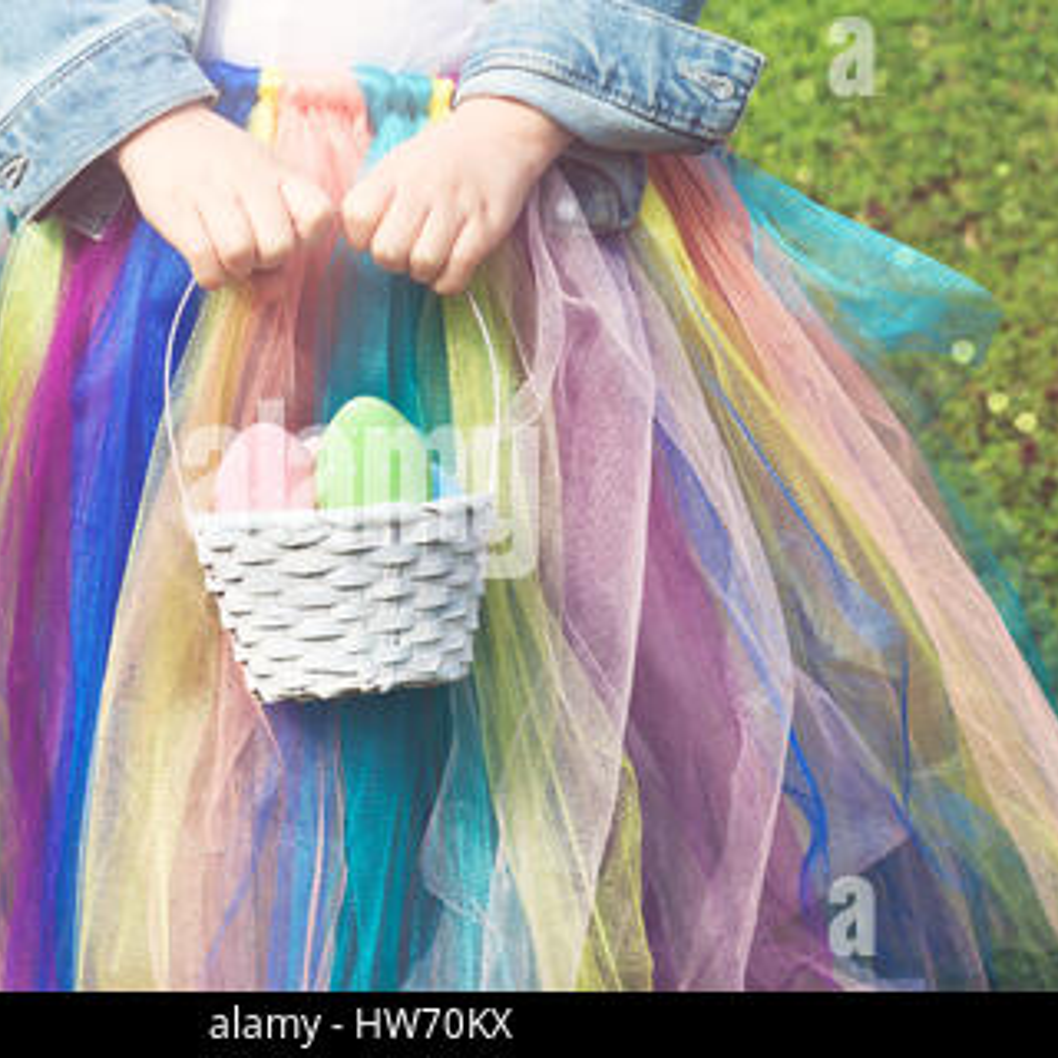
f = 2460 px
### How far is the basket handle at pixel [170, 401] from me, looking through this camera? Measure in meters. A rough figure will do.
Estimated at 1.02 meters.

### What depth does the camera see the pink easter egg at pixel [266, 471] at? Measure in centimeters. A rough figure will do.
Estimated at 95 centimeters.

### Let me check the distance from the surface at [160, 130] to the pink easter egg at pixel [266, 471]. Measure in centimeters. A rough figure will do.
I get 16 centimeters.

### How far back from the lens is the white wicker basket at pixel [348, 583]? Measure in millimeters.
911 millimeters from the camera.

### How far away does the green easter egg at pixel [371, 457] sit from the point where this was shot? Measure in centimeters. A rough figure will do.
Approximately 95 centimeters.

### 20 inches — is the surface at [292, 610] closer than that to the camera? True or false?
false

